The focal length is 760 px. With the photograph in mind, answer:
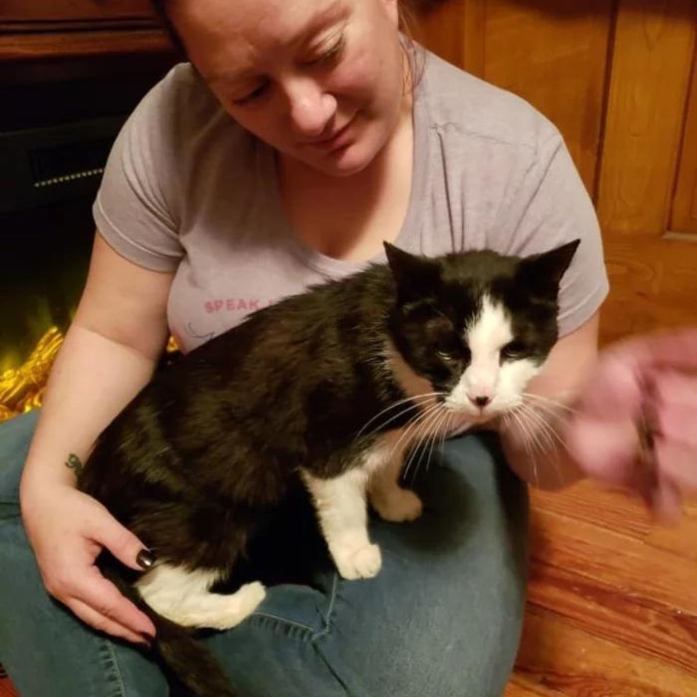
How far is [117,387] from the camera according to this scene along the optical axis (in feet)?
3.86

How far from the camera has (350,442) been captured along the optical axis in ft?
3.21

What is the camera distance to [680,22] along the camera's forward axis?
1.56 metres

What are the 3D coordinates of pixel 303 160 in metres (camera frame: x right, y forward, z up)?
(-0.06, 1.00, 0.25)

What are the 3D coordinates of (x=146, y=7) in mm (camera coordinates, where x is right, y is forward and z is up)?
(-440, 1647, 741)

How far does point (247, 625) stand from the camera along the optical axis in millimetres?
1018

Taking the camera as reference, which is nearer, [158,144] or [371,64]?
[371,64]

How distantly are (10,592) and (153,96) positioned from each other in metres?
0.73

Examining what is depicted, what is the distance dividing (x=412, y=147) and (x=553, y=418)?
1.37 ft

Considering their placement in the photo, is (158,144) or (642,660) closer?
(158,144)

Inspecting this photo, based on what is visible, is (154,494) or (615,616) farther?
(615,616)

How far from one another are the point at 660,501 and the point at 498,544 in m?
0.41

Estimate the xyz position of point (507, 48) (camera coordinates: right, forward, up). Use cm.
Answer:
(37, 178, 70)

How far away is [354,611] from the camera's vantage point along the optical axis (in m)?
0.99

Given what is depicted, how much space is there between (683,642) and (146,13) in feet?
5.43

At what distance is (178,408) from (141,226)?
0.28 m

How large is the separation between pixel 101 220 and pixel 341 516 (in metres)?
0.56

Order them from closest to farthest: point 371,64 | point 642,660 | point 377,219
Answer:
point 371,64, point 377,219, point 642,660

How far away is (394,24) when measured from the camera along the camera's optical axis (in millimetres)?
956

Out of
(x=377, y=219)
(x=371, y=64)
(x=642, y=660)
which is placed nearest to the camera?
(x=371, y=64)

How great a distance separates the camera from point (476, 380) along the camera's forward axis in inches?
32.4

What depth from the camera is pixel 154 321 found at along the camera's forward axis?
3.94 ft

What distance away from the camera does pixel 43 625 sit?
3.22 feet
